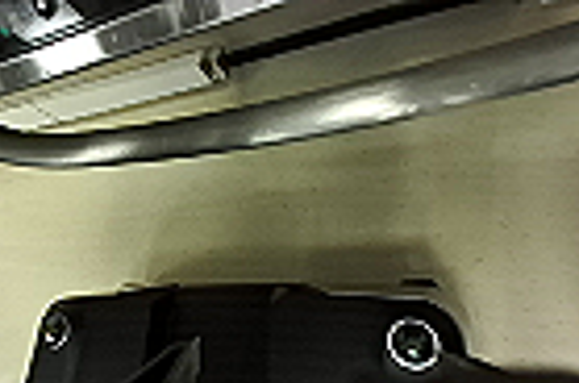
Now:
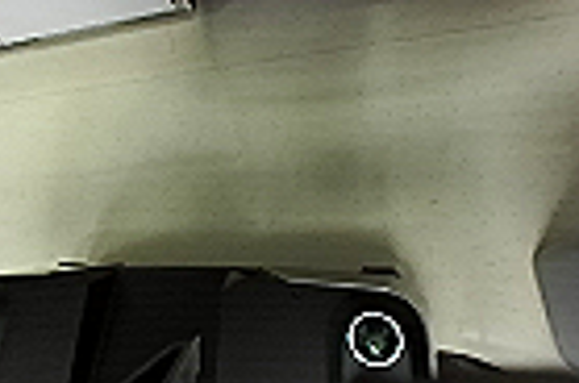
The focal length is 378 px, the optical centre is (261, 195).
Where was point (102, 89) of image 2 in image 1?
hidden
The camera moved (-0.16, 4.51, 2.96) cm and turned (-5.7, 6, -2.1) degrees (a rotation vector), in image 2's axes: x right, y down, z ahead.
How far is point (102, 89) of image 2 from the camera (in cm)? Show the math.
Match in image 1: hidden, so can't triangulate
Depth by eye ≈ 94.6 cm
